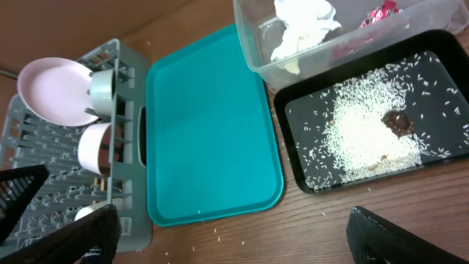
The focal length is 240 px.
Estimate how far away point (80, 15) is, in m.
0.668
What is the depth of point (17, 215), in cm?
23.2
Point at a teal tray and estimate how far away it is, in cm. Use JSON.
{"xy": [215, 175], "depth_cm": 47.5}
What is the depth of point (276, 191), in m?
0.411
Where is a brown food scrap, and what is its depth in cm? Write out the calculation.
Position in the image: (396, 120)
Opposite edges: (388, 112), (409, 134)
Size in pixels = √((409 − 388)² + (134 − 112)²) = 30 px
Actual size ≈ 4.2 cm
Depth = focal length × actual size ÷ size in pixels = 240 × 4.2 ÷ 30 = 33.6 cm
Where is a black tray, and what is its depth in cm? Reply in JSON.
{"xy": [435, 44], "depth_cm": 35.8}
